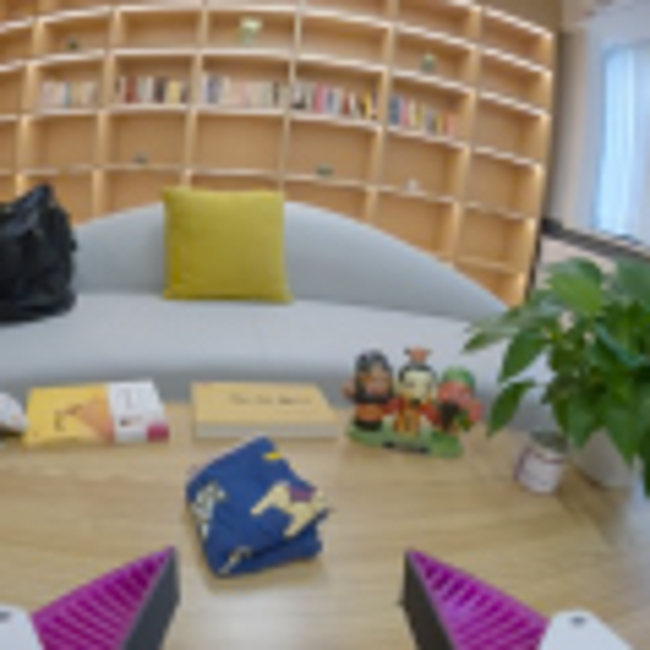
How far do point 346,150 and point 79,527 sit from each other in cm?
291.3

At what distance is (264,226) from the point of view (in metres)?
1.535

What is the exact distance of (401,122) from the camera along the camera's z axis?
115.28 inches

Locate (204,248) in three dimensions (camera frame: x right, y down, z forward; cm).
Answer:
(-37.4, -24.6, 146.4)

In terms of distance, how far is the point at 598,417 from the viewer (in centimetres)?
53.8

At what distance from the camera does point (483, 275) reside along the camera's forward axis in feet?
11.176

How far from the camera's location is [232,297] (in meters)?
1.494

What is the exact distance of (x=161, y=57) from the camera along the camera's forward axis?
99.82 inches

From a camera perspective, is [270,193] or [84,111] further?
[84,111]

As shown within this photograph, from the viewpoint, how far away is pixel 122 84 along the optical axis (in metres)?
2.593

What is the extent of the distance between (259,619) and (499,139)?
3.458 m

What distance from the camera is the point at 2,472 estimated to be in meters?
0.463

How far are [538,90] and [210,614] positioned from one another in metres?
3.602

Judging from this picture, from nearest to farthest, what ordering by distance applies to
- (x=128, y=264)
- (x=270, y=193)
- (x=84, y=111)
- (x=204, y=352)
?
(x=204, y=352)
(x=128, y=264)
(x=270, y=193)
(x=84, y=111)

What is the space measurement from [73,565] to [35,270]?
0.963 metres

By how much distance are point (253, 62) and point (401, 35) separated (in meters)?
0.959

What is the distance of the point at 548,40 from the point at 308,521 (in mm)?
3571

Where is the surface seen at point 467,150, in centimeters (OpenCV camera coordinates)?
(94.6, -117.4, 293.6)

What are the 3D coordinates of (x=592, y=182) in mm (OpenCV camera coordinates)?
(1862, -1029, 2842)

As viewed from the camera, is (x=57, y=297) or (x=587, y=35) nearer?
(x=57, y=297)

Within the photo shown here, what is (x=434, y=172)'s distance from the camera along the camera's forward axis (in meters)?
3.130

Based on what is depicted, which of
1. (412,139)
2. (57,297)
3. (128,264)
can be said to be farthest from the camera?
(412,139)

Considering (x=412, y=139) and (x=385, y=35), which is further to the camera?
(x=412, y=139)
